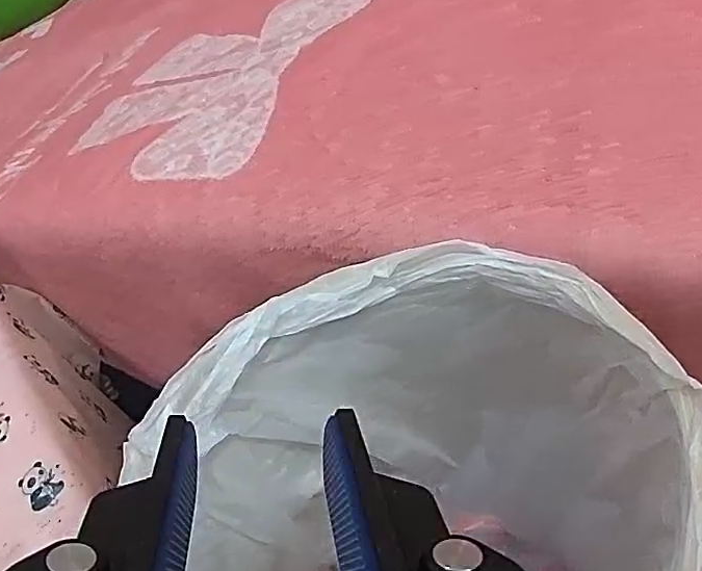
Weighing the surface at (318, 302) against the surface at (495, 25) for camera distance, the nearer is the surface at (318, 302).
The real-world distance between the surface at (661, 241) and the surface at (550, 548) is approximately 0.22 m.
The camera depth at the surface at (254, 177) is 0.38 m.
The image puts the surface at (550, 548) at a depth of 0.37 m.
